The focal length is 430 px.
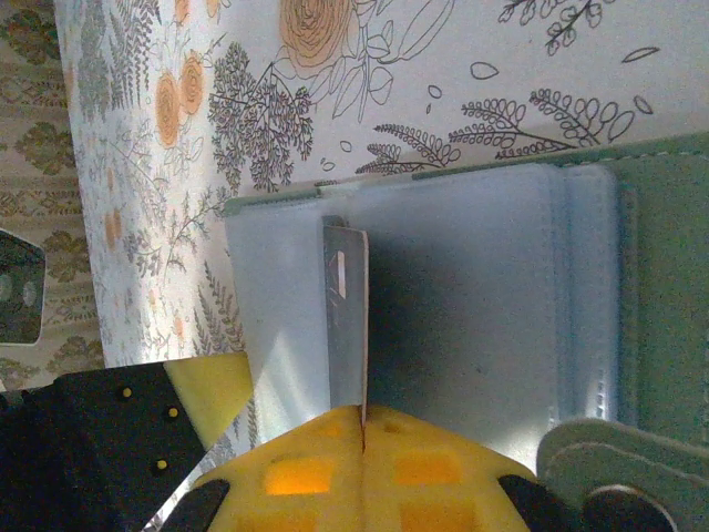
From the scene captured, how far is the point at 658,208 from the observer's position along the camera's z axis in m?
0.068

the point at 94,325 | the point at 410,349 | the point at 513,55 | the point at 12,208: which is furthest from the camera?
the point at 94,325

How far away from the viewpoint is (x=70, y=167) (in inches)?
22.65

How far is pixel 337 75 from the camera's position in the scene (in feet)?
0.413

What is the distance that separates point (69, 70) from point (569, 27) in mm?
568

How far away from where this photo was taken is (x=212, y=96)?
195 mm

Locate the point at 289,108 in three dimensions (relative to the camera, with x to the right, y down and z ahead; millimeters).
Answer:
(-23, -54, 147)

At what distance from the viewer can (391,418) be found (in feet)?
0.275

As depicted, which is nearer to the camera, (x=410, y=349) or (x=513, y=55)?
(x=513, y=55)

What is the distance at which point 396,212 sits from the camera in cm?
10.1

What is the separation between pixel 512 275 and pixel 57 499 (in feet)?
0.508

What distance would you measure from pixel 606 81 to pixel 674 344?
45mm

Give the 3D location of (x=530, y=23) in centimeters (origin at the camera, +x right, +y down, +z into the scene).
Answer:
(3.3, -4.6, 8.1)

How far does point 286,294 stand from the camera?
142 mm

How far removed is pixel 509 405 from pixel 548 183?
1.73 inches

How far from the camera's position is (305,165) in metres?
0.144

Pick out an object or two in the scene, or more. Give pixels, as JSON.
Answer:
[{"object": "thin credit card", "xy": [346, 316]}]

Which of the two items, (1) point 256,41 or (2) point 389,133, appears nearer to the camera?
(2) point 389,133
